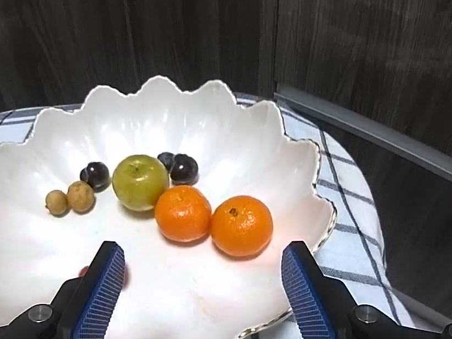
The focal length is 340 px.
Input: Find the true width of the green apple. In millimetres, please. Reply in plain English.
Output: Somewhere near 43 millimeters.
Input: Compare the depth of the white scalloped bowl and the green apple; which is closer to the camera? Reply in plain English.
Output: the white scalloped bowl
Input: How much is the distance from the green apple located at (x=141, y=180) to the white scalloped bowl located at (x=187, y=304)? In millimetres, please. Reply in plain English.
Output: About 102 millimeters.
